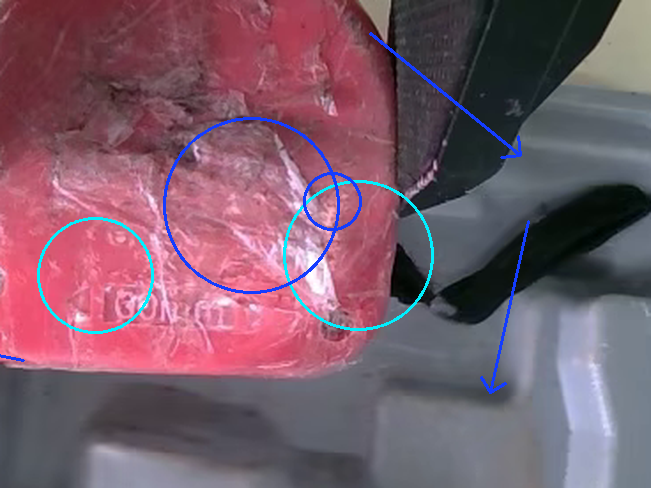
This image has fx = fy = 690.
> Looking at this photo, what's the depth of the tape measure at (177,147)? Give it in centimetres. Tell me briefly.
Looks like 8.3 cm.
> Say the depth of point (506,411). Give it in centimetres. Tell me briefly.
11.9 cm from the camera.
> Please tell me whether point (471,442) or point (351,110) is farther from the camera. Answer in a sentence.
My answer is point (471,442).
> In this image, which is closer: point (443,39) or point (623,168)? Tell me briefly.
Should be point (443,39).
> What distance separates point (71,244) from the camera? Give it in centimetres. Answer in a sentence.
That's 8.4 cm.
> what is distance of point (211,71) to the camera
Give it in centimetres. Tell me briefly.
8.2 cm, roughly.
